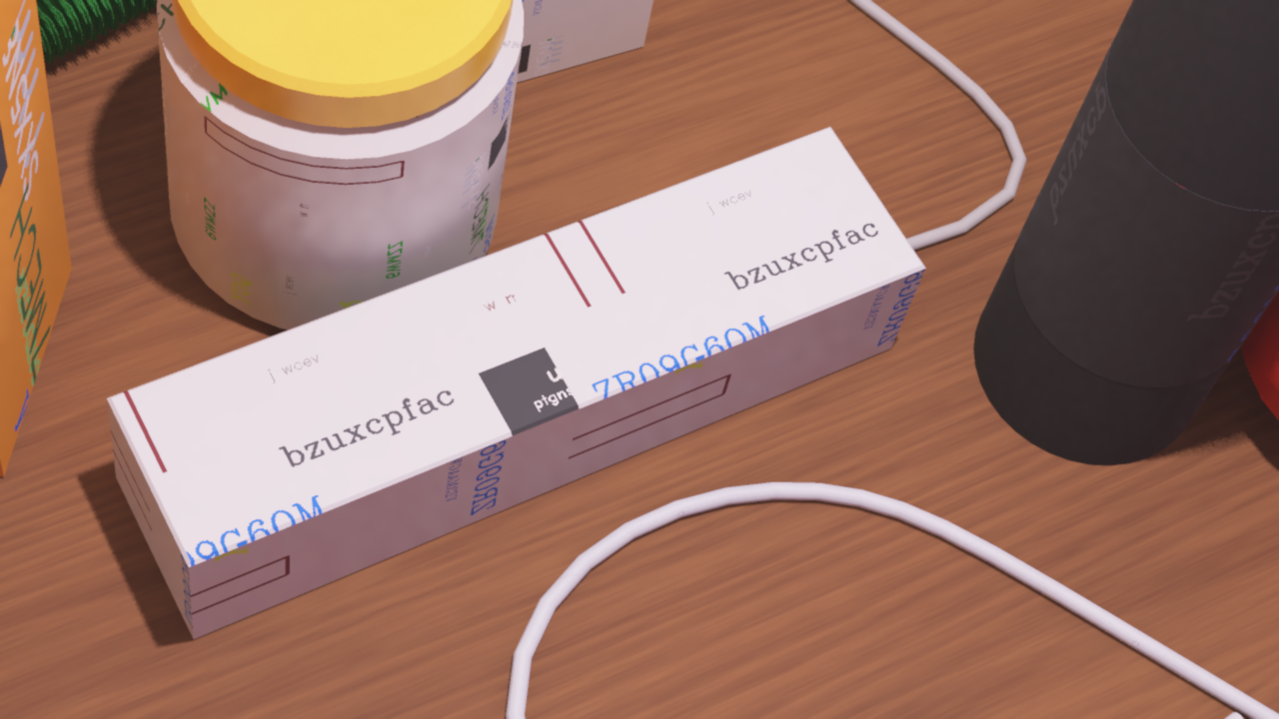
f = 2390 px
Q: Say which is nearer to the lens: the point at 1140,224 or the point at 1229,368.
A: The point at 1140,224.
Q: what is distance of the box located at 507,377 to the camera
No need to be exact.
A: 22 in.
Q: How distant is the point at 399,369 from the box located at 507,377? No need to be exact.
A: 1 in.
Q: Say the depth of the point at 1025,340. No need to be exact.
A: 23 in.
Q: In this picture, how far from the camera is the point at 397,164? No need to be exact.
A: 21 in.
